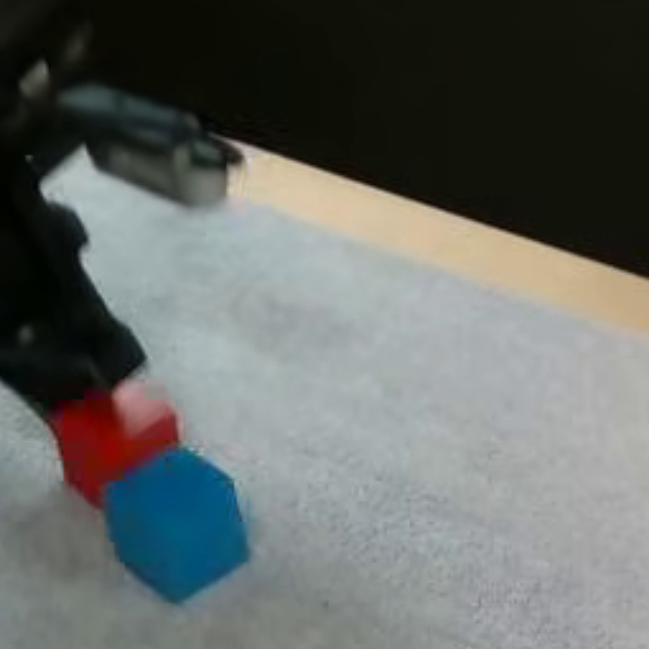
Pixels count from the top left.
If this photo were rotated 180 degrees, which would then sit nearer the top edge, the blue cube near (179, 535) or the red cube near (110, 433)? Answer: the blue cube
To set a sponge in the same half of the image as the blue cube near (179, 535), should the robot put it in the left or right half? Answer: left
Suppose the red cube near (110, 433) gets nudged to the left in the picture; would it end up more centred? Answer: no
